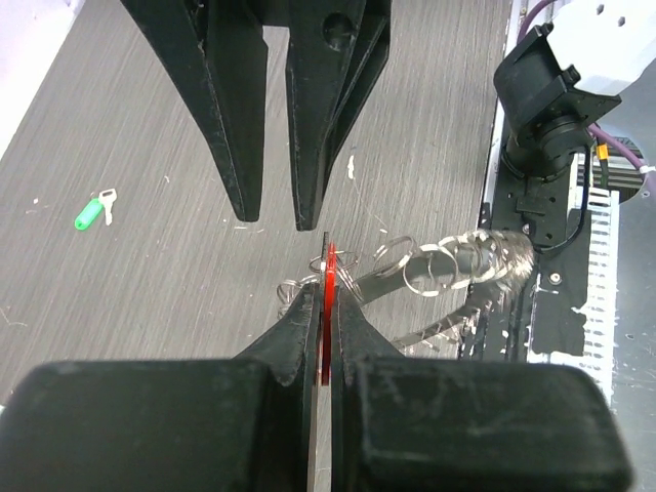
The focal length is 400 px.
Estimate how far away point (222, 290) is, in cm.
46.2
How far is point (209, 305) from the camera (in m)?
0.460
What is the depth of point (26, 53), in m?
0.651
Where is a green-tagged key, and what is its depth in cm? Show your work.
Pixel: (94, 207)
Endpoints: (77, 229), (99, 201)
Size in the image = sqrt((99 - 77)^2 + (229 - 201)^2) = 36 px
True size: about 4.8 cm
Distance = focal length * true size / size in the image = 400 * 4.8 / 36 = 53.3 cm
